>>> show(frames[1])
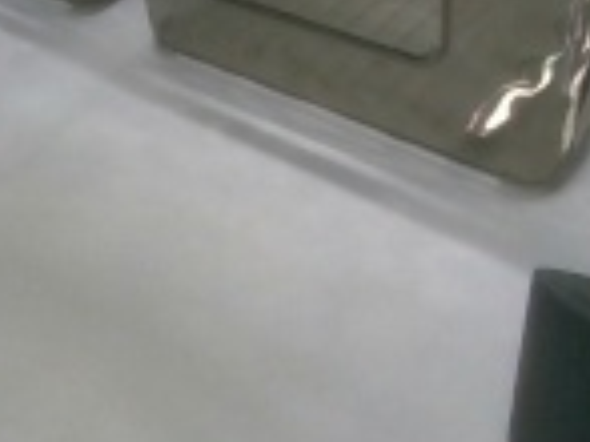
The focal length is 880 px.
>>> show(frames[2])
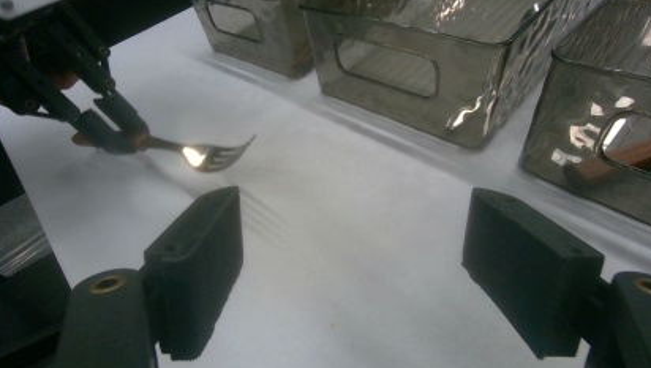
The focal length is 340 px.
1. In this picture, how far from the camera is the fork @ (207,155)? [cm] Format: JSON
{"estimate_cm": 27.8}
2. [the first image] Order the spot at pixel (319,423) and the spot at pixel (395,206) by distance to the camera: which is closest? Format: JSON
{"estimate": "spot at pixel (319,423)"}
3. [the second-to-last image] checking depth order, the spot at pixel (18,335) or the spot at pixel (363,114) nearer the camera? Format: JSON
{"estimate": "spot at pixel (18,335)"}
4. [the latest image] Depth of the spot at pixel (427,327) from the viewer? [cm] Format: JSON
{"estimate_cm": 16.4}
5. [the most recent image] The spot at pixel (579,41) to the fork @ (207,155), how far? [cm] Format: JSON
{"estimate_cm": 25.3}
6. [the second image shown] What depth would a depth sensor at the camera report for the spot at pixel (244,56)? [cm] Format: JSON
{"estimate_cm": 36.2}
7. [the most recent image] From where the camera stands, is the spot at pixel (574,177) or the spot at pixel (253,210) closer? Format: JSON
{"estimate": "spot at pixel (574,177)"}
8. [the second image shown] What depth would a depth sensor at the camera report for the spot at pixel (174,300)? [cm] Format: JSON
{"estimate_cm": 6.5}
